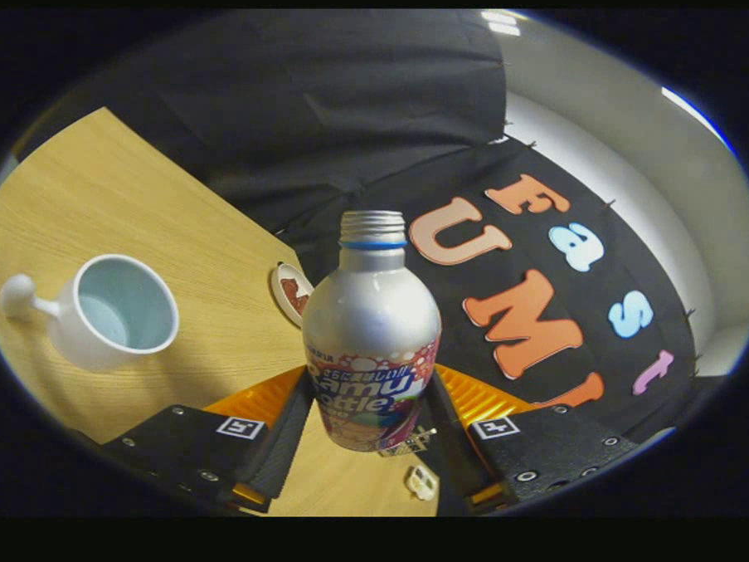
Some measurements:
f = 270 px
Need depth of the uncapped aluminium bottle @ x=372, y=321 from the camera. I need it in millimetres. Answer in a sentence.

The distance between the lens and the uncapped aluminium bottle @ x=372, y=321 is 99 millimetres.

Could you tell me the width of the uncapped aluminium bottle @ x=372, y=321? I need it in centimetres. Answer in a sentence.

The uncapped aluminium bottle @ x=372, y=321 measures 5.9 centimetres across.

